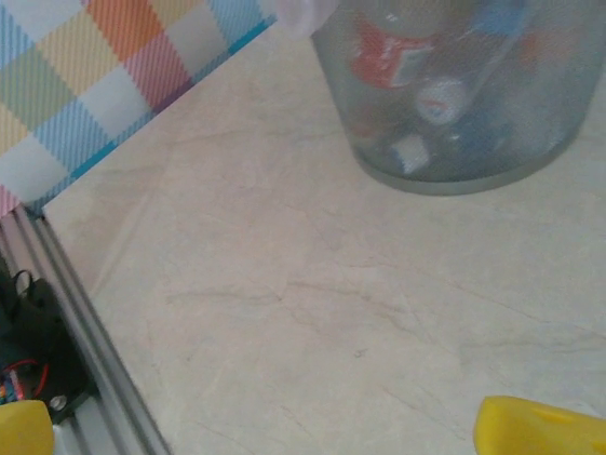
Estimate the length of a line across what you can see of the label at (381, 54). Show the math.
Physical size ≈ 4.6 cm
Endpoints: (357, 46), (420, 67)
Size in pixels = √((420 - 357)² + (67 - 46)²) = 66 px
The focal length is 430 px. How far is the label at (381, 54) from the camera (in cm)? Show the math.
Distance from the camera = focal length × physical size / size in pixels = 430 × 4.6 / 66 = 30.0 cm
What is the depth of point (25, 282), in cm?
54.3
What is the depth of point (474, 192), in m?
0.368
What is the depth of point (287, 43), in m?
0.646
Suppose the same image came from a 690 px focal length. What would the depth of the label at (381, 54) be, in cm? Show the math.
Distance from the camera = focal length × physical size / size in pixels = 690 × 4.6 / 66 = 48.1 cm
